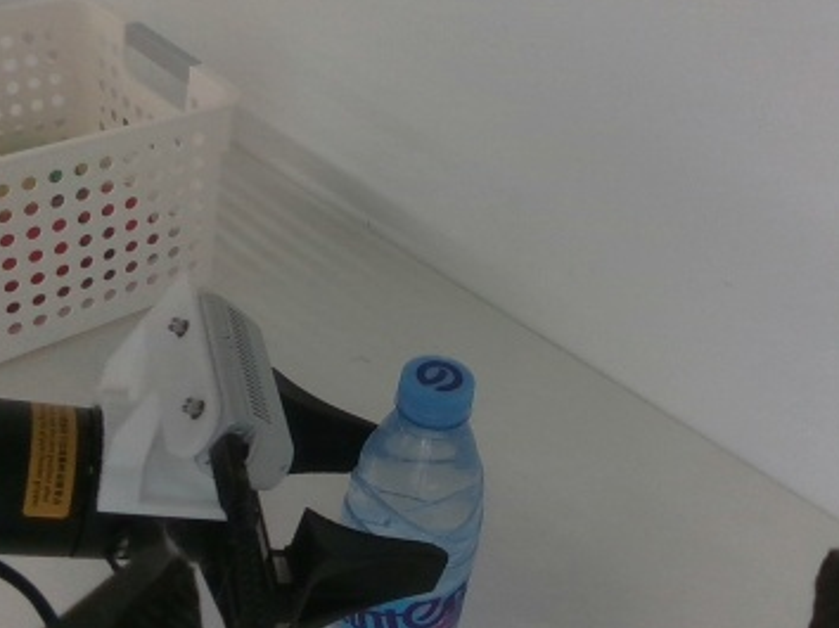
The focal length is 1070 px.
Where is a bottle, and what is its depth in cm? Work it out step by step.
Location: (415, 479)
Edges: (344, 498), (479, 528)
Apparent size = √((479 − 344)² + (528 − 498)²) = 138 px
Physical size ≈ 5.9 cm
Depth = focal length × physical size / apparent size = 1070 × 5.9 / 138 = 45.7 cm
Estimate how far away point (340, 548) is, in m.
0.389
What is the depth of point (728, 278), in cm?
62.8
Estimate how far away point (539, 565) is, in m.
0.597
